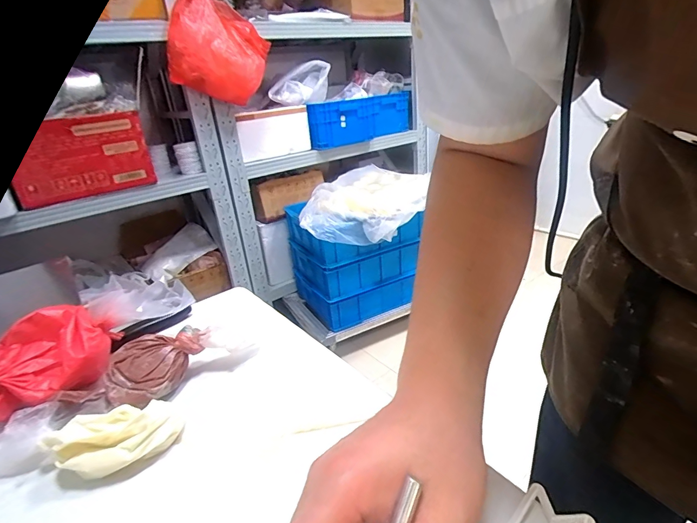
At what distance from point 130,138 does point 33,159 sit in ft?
1.31

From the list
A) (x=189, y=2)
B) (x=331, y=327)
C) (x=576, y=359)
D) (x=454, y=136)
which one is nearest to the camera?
(x=454, y=136)

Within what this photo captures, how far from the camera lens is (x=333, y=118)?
6.086 ft

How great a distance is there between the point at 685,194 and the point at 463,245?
0.15m

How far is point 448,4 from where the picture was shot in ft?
0.80

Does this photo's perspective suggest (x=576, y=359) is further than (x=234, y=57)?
No

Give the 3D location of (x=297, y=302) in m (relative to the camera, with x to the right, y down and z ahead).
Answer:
(-0.268, 0.214, 2.037)

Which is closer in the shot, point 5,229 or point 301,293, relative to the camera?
point 5,229

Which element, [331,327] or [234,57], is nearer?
[234,57]

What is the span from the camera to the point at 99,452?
285 millimetres

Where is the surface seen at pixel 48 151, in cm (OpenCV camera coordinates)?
(-82.0, -30.0, 106.3)

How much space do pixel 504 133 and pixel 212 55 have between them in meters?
1.41

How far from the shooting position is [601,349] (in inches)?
17.46

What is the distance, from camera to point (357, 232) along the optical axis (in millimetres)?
1561

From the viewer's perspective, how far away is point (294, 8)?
190.6cm

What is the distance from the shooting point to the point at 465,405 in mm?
218

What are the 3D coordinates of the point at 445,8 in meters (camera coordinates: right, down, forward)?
(0.062, -0.161, 0.248)

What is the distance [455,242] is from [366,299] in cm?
146.2

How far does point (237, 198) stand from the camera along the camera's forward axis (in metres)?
1.68

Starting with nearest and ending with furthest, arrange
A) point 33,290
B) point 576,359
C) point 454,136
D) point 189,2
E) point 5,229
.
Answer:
point 454,136
point 576,359
point 33,290
point 5,229
point 189,2

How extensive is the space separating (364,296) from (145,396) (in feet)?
4.63

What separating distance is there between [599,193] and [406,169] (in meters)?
2.07

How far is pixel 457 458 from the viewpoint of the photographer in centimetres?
18.8
